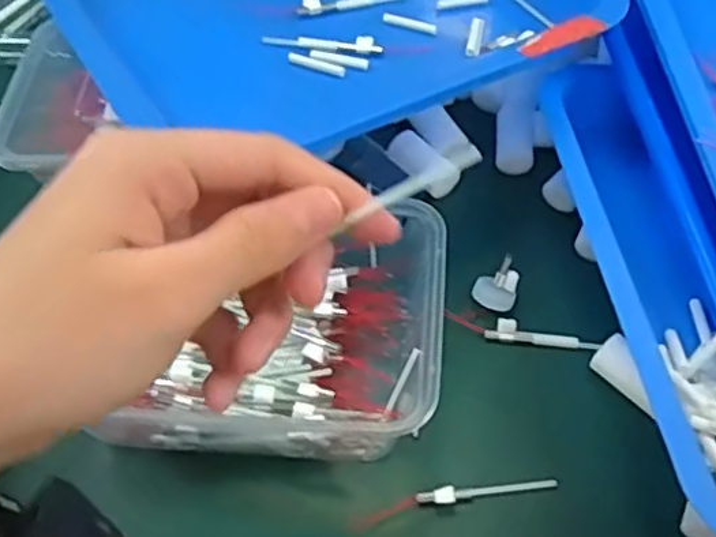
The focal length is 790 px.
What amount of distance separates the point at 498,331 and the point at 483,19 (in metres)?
0.17

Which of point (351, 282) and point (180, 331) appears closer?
point (180, 331)

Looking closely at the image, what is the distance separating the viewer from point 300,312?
0.36m

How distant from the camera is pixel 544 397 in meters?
0.36

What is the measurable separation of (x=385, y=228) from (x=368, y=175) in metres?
0.23

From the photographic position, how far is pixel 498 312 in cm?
38.8

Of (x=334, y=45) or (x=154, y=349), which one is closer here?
(x=154, y=349)

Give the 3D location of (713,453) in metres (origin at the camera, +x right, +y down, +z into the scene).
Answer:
(0.138, 0.072, 0.300)

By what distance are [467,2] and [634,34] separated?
0.321 ft

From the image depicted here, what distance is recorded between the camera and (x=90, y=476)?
336 millimetres

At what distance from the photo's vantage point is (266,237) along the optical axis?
20.6cm

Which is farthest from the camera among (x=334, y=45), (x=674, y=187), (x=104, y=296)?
(x=334, y=45)

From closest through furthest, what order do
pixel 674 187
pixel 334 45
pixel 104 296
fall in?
pixel 104 296 < pixel 674 187 < pixel 334 45

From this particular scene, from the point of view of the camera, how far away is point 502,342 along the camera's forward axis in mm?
379

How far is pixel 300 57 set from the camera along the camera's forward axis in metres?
0.41

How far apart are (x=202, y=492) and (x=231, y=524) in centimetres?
1.9

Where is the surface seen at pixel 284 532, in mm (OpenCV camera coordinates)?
(-33, 117, 352)

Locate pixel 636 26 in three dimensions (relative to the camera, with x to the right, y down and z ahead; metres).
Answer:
(0.143, -0.124, 0.400)

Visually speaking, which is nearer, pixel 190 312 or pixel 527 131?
pixel 190 312

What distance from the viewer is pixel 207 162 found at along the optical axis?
21.0 cm

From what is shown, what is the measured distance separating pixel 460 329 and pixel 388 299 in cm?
4.1

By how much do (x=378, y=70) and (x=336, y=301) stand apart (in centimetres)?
12.7

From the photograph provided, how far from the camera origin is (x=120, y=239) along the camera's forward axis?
0.19 meters
